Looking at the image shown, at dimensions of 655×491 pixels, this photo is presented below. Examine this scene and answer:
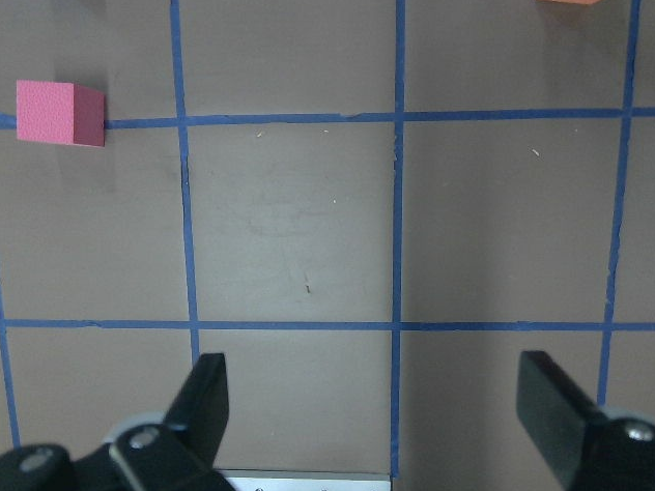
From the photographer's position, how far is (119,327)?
1.934ft

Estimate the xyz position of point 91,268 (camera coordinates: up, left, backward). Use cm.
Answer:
(-2.8, 27.9, -57.8)

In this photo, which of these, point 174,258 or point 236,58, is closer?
point 236,58

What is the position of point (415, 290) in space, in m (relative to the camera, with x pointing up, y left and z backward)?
(-0.052, -0.101, -0.555)

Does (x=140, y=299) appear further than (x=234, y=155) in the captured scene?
Yes

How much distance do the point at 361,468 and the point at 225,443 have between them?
17.1 cm

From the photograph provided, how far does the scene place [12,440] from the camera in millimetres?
626

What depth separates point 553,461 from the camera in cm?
11.9

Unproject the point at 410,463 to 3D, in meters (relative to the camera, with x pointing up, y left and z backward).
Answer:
(-0.267, -0.102, -0.592)

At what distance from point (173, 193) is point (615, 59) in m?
0.498

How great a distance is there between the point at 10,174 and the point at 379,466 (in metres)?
0.559

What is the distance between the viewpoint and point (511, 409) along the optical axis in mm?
572

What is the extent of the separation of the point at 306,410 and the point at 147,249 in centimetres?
27.0

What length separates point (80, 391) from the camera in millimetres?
607

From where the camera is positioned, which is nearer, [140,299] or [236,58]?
[236,58]

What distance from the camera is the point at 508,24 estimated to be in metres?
0.500

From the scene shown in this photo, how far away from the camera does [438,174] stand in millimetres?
531

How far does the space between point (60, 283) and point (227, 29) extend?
1.163 ft

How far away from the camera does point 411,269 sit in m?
0.551

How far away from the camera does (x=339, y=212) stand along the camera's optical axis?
546 mm

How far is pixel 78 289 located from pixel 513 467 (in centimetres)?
56.6
